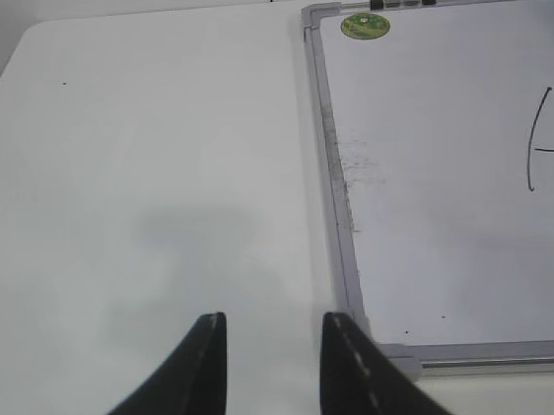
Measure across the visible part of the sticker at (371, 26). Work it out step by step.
True size: about 5.4 cm
Edges: (341, 26), (389, 26)
Size in the image = 389 - 341 = 48 px
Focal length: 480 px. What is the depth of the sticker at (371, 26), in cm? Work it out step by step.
Depth = focal length * true size / size in the image = 480 * 5.4 / 48 = 54.0 cm
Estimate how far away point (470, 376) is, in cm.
31.3
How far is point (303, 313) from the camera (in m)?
0.348
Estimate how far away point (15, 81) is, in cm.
56.5
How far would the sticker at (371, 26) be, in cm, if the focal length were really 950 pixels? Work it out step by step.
Depth = focal length * true size / size in the image = 950 * 5.4 / 48 = 106.9 cm
